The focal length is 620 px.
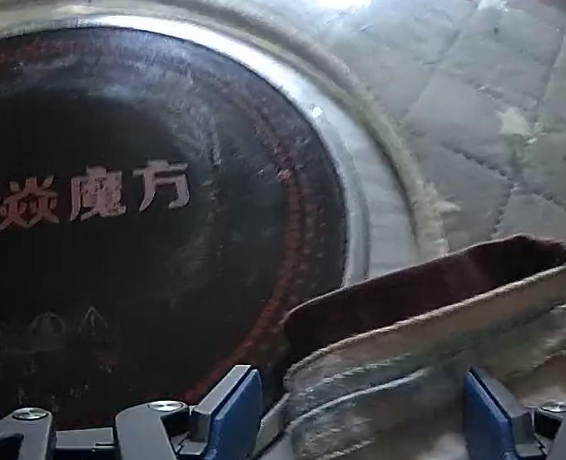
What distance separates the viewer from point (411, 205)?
233 millimetres

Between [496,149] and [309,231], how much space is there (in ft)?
0.325

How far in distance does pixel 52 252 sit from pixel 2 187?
0.040 m

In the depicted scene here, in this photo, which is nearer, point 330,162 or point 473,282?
point 473,282

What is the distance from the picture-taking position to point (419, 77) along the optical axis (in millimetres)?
288

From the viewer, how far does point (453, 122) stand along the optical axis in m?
0.269

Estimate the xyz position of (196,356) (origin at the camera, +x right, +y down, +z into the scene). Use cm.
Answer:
(-2.7, 3.9, 19.0)

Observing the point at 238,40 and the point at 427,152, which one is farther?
the point at 238,40

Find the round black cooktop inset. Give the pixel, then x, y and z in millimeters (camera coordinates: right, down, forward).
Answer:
[59,228], at (-81, 0, 214)

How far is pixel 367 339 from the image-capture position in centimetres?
16.2

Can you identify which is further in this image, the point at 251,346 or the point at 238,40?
the point at 238,40

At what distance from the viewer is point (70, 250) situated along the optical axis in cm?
20.9

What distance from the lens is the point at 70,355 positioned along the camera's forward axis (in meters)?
0.184

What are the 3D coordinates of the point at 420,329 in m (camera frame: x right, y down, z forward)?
(0.037, 0.027, 0.164)

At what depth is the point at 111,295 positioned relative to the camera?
0.200 metres

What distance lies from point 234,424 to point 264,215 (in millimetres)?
122

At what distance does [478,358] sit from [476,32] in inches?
8.90

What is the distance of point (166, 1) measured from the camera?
30.9 centimetres
